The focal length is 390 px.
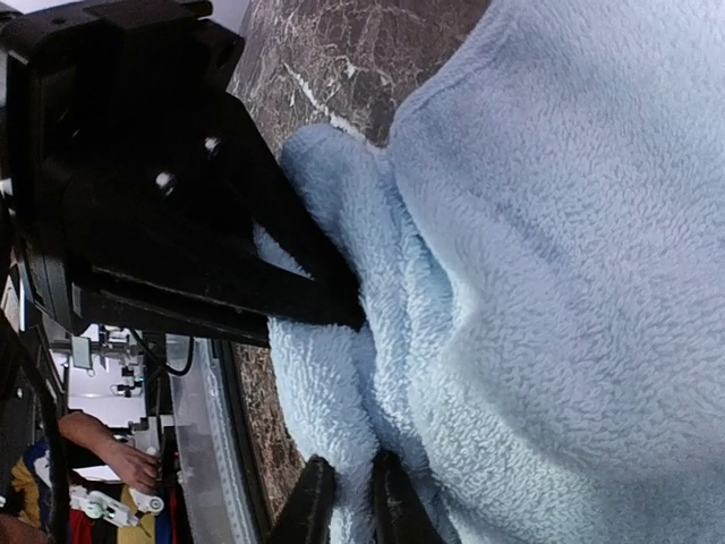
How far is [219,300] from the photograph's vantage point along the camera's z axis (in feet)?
0.283

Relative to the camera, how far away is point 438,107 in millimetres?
92

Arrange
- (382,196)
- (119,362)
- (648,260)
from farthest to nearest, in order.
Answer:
(119,362)
(382,196)
(648,260)

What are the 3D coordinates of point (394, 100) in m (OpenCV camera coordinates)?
(0.016, -0.064, 0.133)

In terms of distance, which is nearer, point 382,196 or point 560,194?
point 560,194

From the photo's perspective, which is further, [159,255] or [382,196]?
[382,196]

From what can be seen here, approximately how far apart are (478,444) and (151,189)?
0.084 meters

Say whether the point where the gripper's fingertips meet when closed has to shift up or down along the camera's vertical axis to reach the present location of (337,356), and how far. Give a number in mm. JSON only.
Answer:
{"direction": "up", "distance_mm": 32}

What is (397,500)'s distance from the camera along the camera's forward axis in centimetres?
6.9

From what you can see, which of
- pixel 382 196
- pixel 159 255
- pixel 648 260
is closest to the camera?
pixel 648 260

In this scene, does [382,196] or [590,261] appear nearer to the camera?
[590,261]

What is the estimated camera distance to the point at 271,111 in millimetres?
256

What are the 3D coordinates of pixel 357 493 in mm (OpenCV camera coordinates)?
(1, 50, 79)

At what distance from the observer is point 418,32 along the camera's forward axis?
0.401 feet

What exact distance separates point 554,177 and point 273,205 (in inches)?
2.71

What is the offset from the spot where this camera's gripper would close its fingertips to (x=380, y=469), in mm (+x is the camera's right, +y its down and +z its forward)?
(6, -6, -11)

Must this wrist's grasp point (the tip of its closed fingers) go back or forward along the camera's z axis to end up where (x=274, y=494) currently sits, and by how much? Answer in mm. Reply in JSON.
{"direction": "forward", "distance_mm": 121}

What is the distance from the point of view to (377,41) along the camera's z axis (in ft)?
0.475

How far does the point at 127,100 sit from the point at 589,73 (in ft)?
0.334

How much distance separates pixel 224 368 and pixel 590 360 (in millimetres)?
313

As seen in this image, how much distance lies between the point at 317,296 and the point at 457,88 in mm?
63

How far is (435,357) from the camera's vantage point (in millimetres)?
80

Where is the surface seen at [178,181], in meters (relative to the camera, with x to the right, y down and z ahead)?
(-0.040, -0.021, 0.082)

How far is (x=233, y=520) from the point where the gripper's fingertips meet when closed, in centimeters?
28.0

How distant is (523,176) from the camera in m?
0.074

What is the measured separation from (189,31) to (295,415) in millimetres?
102

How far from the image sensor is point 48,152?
2.41 inches
